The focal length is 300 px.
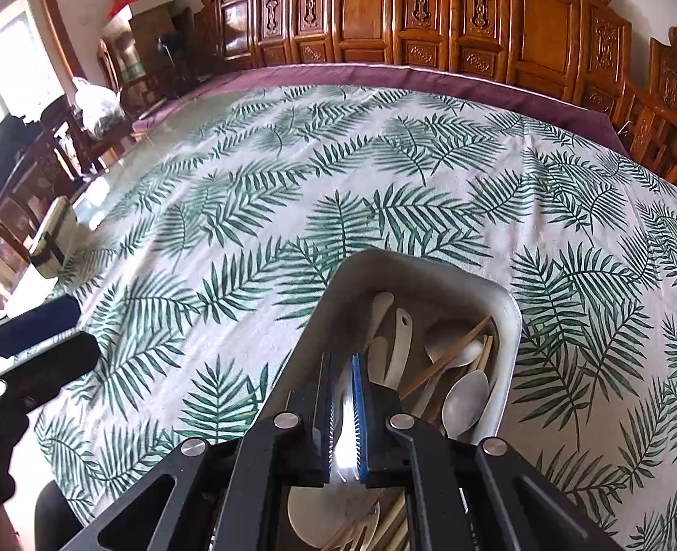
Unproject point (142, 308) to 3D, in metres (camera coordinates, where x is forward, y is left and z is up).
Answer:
(0.270, 0.211, -0.033)

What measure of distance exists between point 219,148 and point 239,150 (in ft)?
0.181

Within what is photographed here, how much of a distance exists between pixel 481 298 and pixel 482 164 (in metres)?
0.227

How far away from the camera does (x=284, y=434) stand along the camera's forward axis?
2.83 inches

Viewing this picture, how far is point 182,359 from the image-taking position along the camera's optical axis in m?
0.230

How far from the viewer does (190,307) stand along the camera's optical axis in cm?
26.0

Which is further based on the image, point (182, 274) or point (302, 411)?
point (182, 274)

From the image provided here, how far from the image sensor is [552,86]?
695mm

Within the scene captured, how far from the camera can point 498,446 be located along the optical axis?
0.063 metres

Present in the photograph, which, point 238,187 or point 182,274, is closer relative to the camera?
point 182,274

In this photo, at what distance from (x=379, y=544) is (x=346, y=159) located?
391mm

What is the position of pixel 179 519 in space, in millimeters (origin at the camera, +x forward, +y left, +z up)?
(40, 34, -51)

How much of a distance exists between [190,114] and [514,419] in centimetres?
84.4

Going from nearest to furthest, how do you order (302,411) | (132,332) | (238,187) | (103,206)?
1. (302,411)
2. (132,332)
3. (238,187)
4. (103,206)

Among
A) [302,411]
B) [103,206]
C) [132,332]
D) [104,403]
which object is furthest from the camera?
[103,206]

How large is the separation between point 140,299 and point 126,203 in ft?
0.828

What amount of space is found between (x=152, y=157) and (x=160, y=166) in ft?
0.267

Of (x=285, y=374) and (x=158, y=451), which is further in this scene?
(x=158, y=451)

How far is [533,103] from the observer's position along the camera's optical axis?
67.1 centimetres

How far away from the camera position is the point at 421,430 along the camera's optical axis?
0.073 metres

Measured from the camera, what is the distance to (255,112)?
0.516 m

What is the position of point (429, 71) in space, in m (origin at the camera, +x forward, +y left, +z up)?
(0.853, -0.320, 0.738)

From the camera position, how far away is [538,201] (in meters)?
0.277
